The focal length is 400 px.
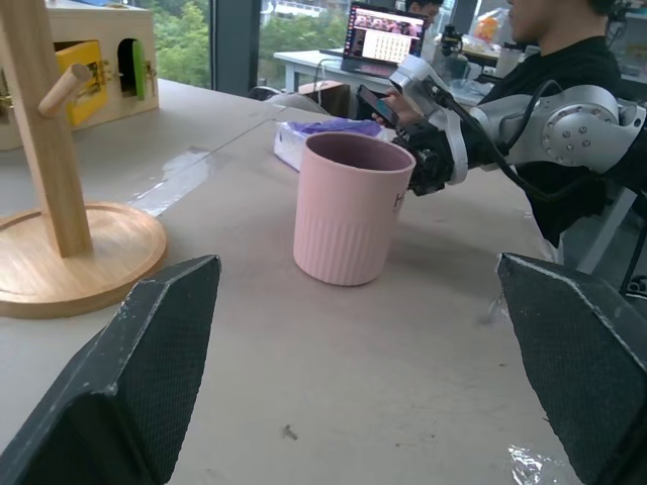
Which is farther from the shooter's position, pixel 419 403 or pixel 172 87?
pixel 172 87

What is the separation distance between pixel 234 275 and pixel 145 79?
38.9 centimetres

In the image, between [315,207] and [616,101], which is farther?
[616,101]

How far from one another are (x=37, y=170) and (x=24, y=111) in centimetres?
3.9

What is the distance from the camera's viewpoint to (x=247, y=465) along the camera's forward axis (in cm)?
18.0

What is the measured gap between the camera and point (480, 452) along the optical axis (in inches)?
7.97

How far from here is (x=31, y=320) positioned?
0.764ft

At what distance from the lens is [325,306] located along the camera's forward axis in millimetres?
280

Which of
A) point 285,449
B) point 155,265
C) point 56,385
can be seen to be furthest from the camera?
point 155,265

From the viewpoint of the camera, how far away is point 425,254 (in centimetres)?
35.5

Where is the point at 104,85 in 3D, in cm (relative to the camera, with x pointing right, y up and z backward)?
(-27.7, 20.1, -49.2)

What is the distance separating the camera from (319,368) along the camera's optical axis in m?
0.233

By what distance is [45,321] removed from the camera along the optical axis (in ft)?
0.768

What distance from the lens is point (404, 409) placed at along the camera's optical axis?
0.713ft

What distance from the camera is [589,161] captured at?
1.112 ft

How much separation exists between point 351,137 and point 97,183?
0.254 metres

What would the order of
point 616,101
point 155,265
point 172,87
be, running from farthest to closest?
point 172,87, point 616,101, point 155,265

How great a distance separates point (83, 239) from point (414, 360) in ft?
0.785

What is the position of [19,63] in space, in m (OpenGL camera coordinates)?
(-0.158, 0.095, -0.203)

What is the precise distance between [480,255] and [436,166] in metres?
0.099

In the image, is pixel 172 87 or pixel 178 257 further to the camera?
pixel 172 87

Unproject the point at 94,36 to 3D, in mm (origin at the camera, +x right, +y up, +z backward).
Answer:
(-269, 244, -457)

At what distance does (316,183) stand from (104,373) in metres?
0.223
